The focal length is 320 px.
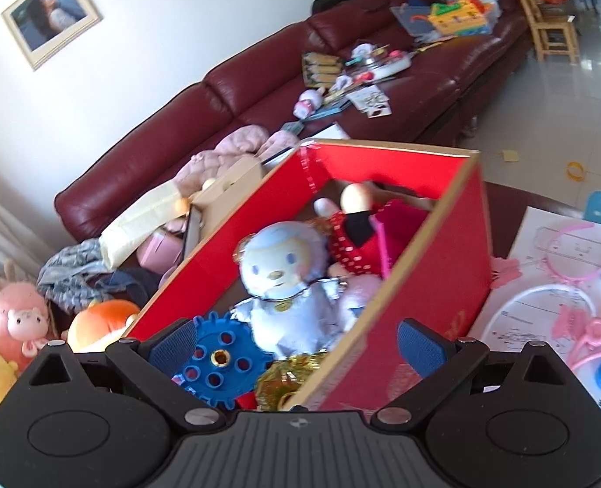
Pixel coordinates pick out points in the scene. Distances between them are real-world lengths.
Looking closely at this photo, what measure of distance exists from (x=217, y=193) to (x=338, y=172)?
49.6 centimetres

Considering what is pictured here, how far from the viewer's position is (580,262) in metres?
0.335

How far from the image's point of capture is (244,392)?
0.328 metres

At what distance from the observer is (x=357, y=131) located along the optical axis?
1095mm

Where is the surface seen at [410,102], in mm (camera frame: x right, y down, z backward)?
(426, -548, -1141)

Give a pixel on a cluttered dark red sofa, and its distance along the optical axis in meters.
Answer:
[273, 78], 1.465 meters

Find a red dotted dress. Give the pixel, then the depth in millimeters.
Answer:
(351, 240), 359 millimeters

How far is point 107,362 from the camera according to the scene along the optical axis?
0.075m

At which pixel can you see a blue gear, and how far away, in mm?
[220,362], 347 mm

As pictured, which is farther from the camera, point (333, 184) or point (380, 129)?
point (380, 129)

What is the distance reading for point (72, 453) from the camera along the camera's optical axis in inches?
1.47

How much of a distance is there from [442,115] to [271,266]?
4.045 feet

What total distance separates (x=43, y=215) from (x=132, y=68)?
0.833m

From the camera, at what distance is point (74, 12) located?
1004 millimetres

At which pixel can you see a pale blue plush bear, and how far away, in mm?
(281,283), 333 mm

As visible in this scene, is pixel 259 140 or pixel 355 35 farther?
pixel 355 35

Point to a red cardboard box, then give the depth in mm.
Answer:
(457, 240), 280 mm

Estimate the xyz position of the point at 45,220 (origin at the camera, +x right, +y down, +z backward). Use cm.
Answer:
(-121.2, -11.0, -121.4)

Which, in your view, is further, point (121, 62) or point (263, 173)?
point (121, 62)

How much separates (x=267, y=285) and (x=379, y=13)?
201.4cm

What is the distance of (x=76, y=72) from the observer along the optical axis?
1128 mm

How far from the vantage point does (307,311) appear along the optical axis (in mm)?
316
